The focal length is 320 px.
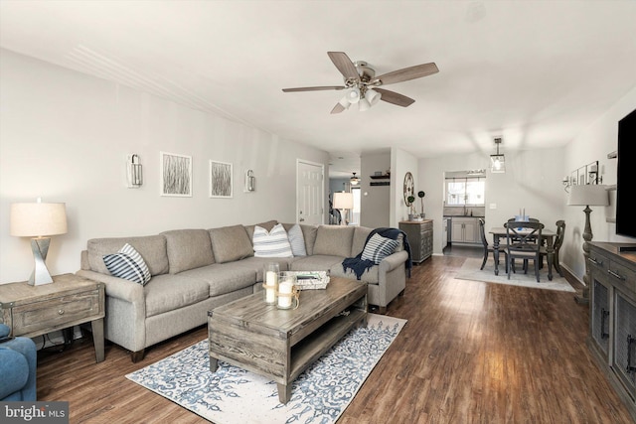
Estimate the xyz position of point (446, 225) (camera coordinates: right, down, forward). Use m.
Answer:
(3.62, 0.39, 9.06)

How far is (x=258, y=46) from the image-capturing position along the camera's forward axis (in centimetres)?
236

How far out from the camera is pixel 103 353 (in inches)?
98.9

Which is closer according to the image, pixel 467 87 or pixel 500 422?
pixel 500 422

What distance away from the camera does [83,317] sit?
2369 mm

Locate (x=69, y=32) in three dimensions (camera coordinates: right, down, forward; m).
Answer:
(-1.71, -1.24, 2.22)

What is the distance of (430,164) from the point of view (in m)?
7.69

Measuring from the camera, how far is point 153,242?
327cm

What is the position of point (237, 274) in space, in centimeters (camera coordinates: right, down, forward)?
(-85, 66, 338)

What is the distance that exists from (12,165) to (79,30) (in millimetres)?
1206

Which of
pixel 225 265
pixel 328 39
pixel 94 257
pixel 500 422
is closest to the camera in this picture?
pixel 500 422

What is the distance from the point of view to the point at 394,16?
1960mm

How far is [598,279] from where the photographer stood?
2.45m

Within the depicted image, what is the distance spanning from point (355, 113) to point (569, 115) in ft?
8.94

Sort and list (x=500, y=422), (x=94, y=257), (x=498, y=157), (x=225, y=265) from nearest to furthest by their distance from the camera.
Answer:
1. (x=500, y=422)
2. (x=94, y=257)
3. (x=225, y=265)
4. (x=498, y=157)

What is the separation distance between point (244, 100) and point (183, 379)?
2.79 meters

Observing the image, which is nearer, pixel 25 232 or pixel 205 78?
pixel 25 232

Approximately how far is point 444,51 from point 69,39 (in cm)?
274

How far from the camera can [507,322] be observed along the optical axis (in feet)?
10.9

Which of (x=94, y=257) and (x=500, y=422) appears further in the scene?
(x=94, y=257)

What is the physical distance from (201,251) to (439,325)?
2.67 metres

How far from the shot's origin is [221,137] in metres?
4.38

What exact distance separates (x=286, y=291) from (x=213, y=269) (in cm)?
148
